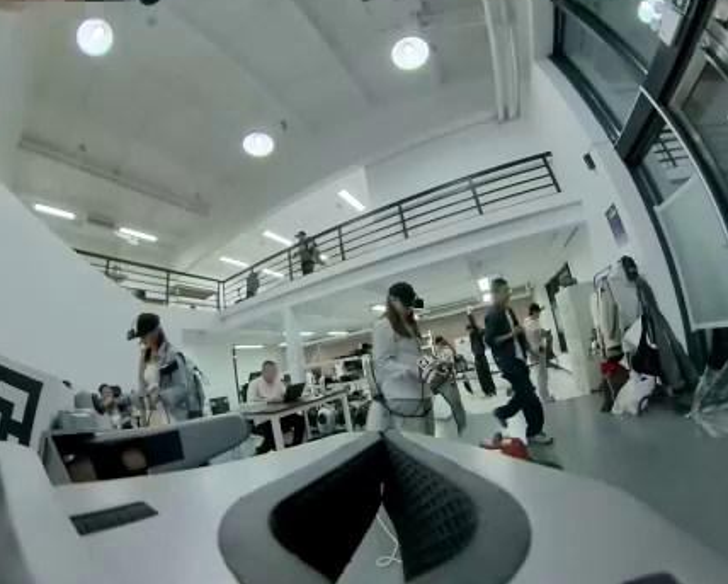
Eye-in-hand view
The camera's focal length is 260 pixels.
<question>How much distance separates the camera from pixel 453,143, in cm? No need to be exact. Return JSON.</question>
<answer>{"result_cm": 426}</answer>
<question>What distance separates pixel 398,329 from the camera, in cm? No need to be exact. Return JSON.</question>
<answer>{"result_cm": 164}</answer>
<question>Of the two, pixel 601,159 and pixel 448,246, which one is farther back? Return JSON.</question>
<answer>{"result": "pixel 448,246"}</answer>
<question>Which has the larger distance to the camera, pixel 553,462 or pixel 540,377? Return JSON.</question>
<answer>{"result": "pixel 540,377"}</answer>
